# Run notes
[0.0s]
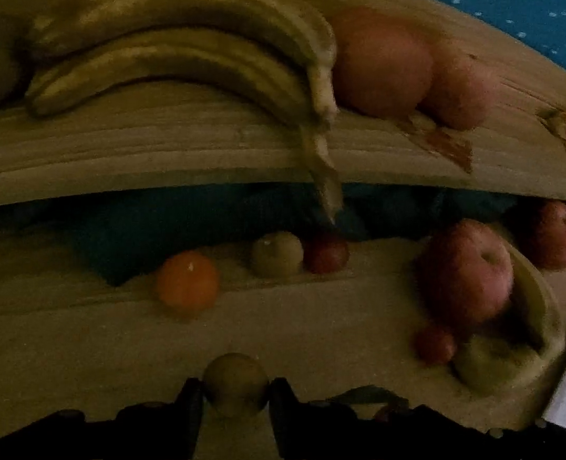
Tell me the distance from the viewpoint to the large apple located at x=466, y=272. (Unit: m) approximately 0.211 m
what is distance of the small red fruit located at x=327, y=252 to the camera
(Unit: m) approximately 0.225 m
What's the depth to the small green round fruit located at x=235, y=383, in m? approximately 0.148 m
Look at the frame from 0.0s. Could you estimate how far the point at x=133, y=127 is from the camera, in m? approximately 0.172 m
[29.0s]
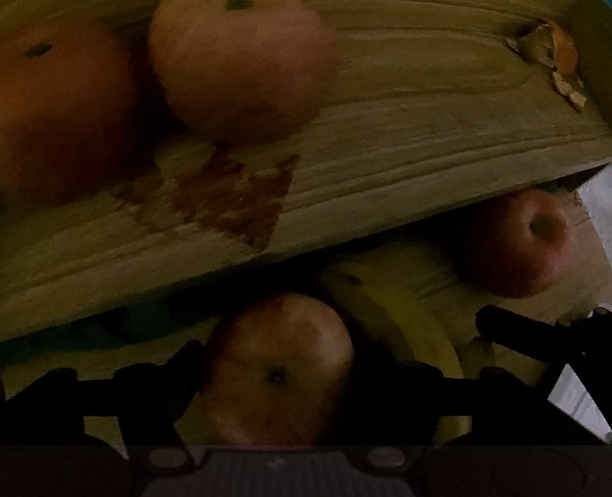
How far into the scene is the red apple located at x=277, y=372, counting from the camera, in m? approximately 0.126 m
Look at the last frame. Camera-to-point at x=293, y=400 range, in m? approximately 0.121 m
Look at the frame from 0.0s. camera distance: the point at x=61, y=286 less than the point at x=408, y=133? yes
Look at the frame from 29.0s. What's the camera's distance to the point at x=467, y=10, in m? approximately 0.173 m
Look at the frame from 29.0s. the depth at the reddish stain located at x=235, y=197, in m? approximately 0.129 m
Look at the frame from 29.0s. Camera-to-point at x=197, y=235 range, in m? approximately 0.123 m
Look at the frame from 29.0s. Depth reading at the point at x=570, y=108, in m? approximately 0.191 m
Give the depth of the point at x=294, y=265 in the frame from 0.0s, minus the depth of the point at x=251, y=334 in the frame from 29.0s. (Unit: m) 0.087 m
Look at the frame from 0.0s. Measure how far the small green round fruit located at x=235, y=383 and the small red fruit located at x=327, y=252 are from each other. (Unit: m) approximately 0.102 m
